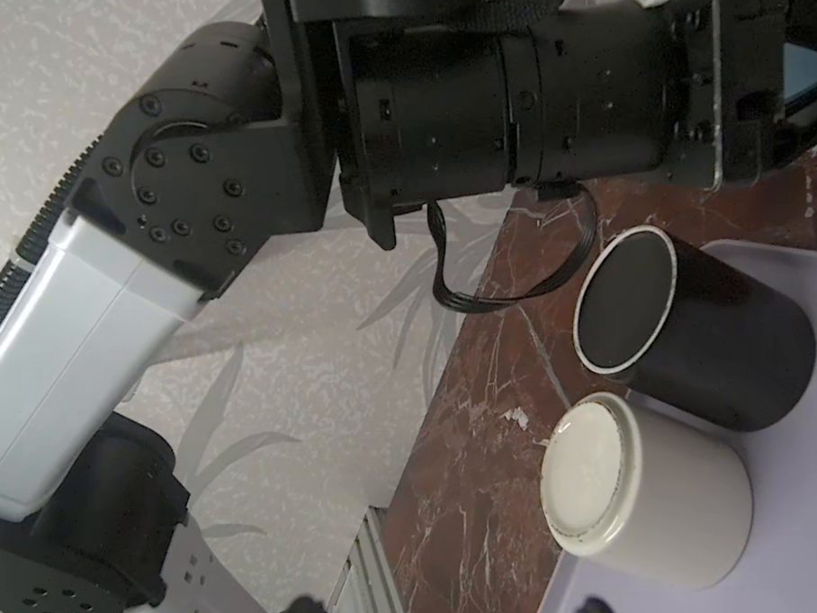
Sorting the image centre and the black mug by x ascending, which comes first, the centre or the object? The centre.
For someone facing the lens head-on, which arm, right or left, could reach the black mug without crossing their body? Left.
